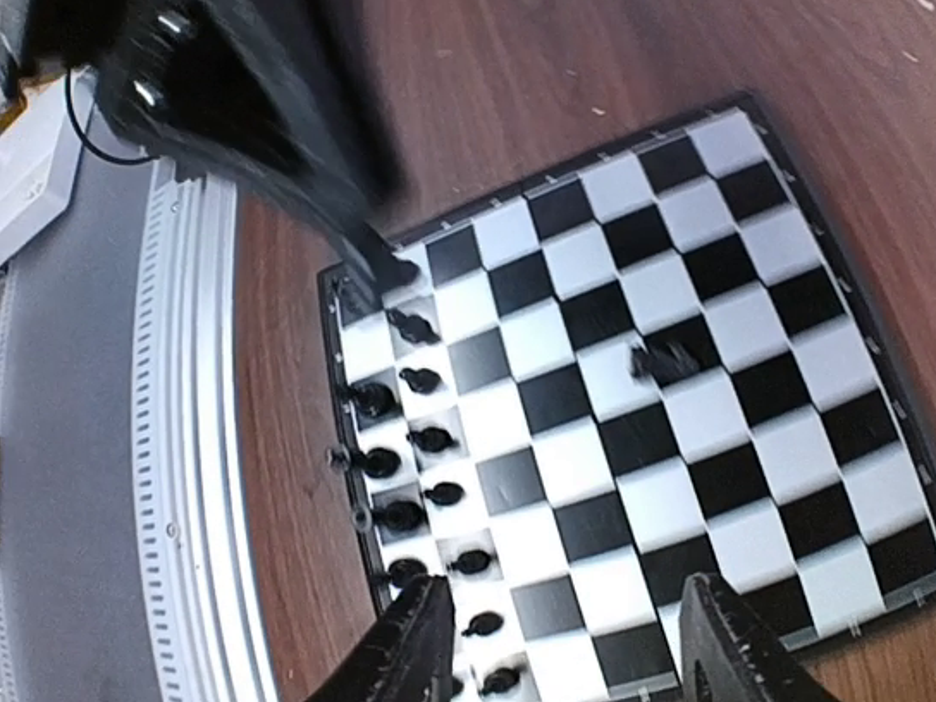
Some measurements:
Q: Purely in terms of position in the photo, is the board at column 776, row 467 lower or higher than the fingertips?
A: In the photo, the board at column 776, row 467 appears higher than the fingertips.
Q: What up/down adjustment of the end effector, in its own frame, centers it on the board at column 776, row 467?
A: You'd move 7.5 centimetres down.
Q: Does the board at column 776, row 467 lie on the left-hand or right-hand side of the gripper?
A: It's right for the board at column 776, row 467.
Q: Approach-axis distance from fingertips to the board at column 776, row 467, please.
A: 12.2 centimetres more.
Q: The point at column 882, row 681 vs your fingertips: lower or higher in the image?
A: In the image, the point at column 882, row 681 appears lower than the fingertips.
